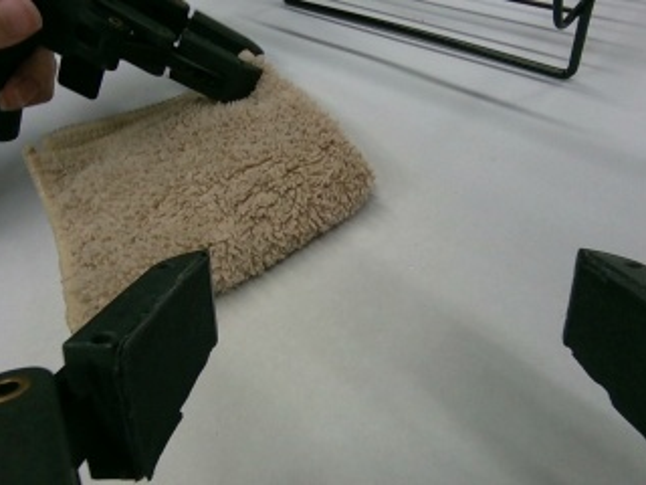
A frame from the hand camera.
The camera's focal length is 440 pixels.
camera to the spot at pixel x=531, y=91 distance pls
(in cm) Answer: 19.3 centimetres
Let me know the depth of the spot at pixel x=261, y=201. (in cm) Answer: 17.9 centimetres
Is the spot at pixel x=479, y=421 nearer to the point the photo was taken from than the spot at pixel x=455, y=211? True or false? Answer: True
